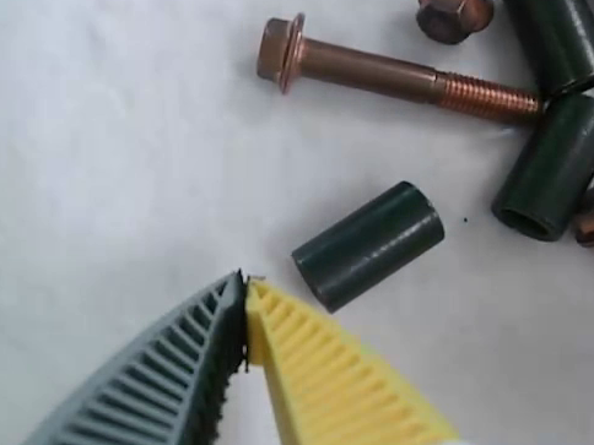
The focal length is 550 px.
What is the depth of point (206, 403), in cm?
9.6
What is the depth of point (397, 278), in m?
0.145
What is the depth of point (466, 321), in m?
0.142
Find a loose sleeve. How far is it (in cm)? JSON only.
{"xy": [367, 244], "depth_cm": 13.5}
